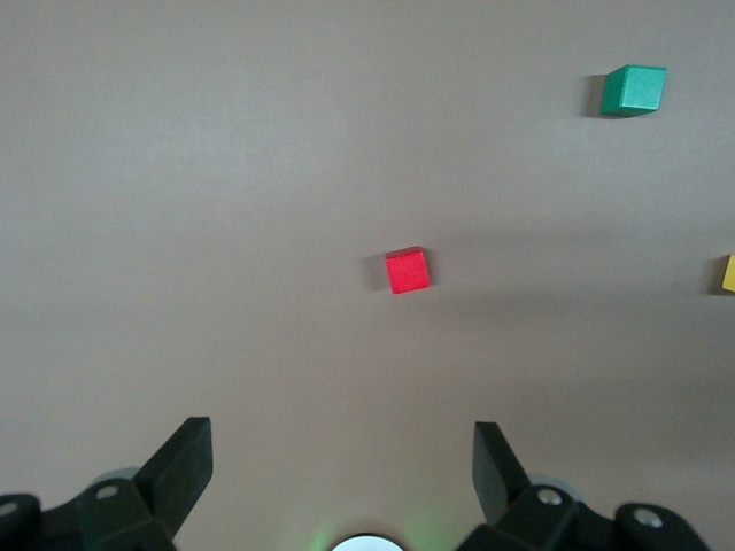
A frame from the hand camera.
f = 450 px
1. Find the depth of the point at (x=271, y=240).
It's roughly 62.3 cm from the lens.
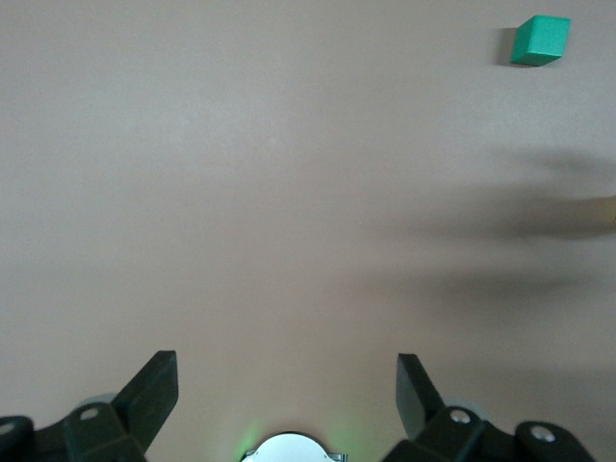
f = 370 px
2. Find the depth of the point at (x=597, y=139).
It's roughly 57.5 cm from the lens.
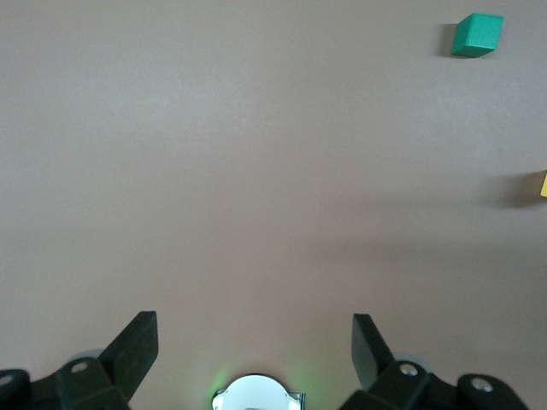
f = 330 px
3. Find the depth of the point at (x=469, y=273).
It's roughly 64.6 cm from the lens.
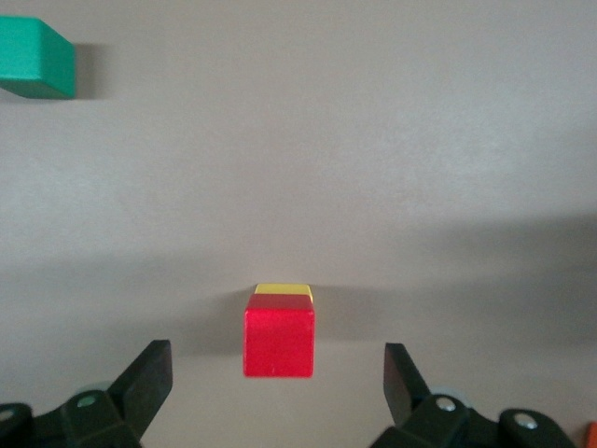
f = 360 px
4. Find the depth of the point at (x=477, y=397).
It's roughly 37.0 cm from the lens.
